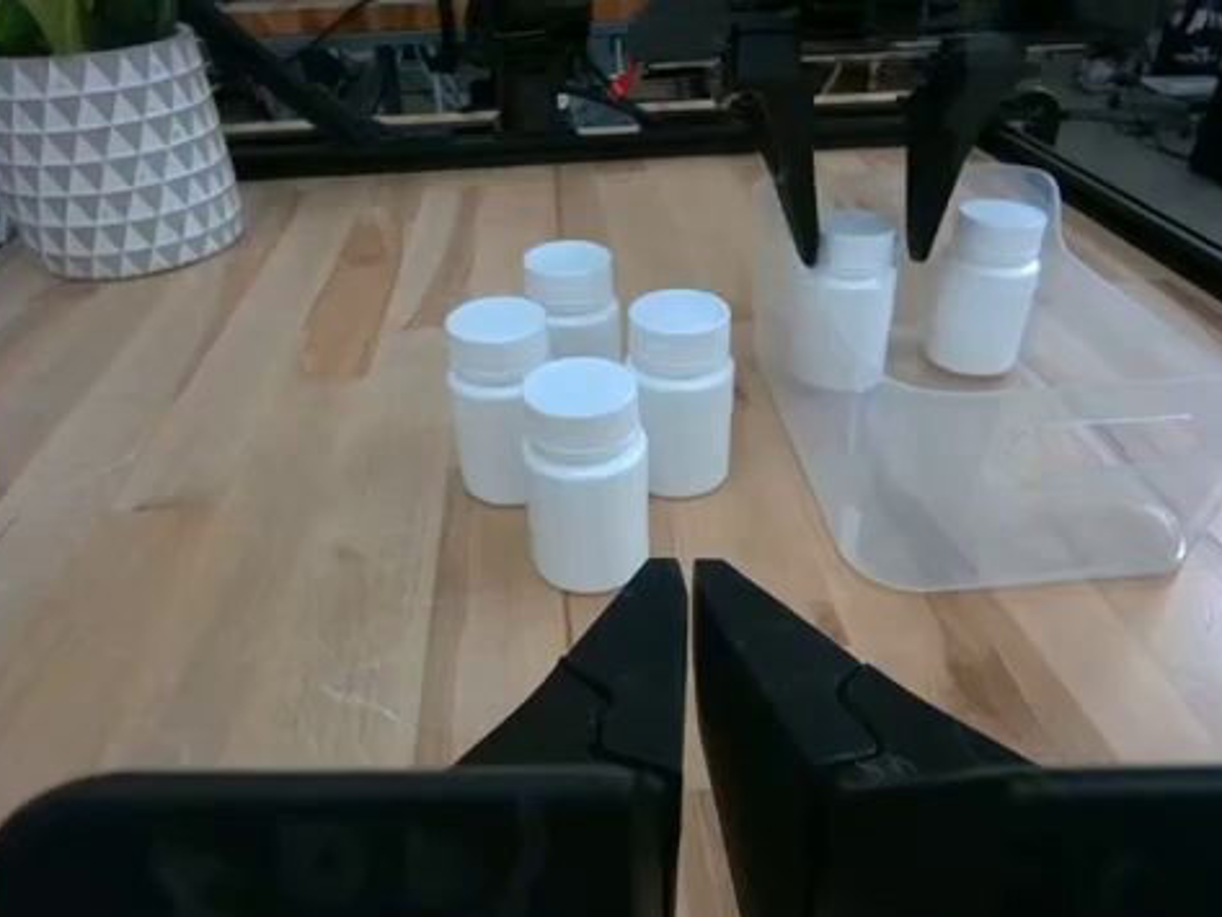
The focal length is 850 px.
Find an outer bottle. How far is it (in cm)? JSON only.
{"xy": [683, 362], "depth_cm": 29.0}
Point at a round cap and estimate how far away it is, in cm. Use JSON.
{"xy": [499, 324], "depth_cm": 29.1}
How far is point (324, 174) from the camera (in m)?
0.69
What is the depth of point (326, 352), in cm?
43.1
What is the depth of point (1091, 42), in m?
0.30
